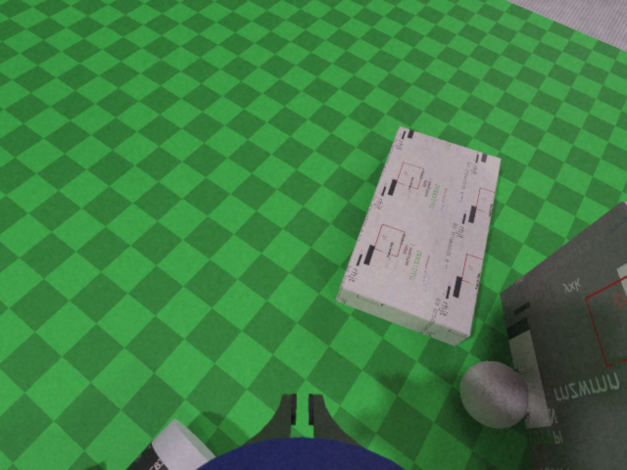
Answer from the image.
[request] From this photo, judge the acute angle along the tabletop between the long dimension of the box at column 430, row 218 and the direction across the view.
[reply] Approx. 69 degrees.
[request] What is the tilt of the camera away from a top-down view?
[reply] Approx. 30 degrees.
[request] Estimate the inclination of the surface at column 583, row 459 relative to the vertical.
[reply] Approx. 0 degrees.
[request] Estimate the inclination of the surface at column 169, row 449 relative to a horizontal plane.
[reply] Approx. 22 degrees.
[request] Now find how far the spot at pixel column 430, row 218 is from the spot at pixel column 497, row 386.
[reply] Approx. 5 inches.
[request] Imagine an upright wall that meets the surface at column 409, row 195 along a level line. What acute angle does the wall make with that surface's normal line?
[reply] Approx. 0 degrees.
